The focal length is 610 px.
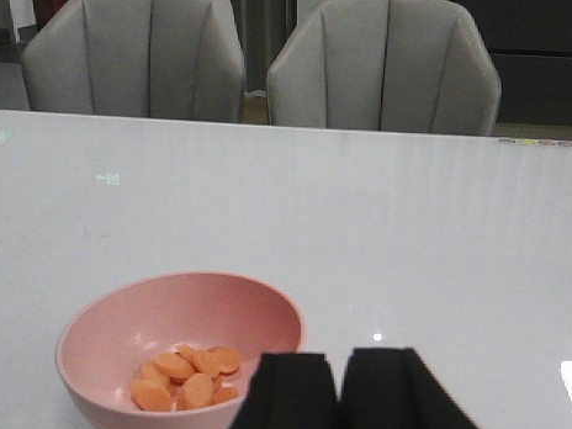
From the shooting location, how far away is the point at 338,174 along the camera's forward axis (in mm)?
746

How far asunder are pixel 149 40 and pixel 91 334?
1165mm

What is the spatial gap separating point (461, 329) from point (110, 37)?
3.886 feet

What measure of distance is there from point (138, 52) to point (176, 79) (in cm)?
10.9

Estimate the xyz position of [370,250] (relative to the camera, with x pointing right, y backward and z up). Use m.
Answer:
(0.079, -0.563, -0.034)

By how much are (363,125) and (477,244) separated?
31.69 inches

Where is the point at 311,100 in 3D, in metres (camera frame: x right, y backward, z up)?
(0.054, -1.301, 0.243)

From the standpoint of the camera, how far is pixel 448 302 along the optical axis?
19.06 inches

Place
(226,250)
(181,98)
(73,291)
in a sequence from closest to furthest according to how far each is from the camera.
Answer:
(73,291) → (226,250) → (181,98)

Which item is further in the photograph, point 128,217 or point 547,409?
point 128,217

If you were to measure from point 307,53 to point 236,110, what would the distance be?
19.2 cm

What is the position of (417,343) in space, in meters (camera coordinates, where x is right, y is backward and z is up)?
(0.095, -0.434, -0.094)

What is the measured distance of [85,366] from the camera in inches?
13.94

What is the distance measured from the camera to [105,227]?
0.60 m

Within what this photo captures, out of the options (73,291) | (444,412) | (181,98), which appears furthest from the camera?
(181,98)

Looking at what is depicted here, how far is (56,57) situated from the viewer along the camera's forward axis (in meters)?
1.35

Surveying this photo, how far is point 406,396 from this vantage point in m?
0.10

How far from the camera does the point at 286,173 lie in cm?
74.9

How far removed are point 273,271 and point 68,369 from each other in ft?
0.75

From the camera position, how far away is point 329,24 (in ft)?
4.29

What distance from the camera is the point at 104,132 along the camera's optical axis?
885mm

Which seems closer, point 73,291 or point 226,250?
point 73,291

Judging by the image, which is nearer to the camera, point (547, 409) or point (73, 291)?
point (547, 409)
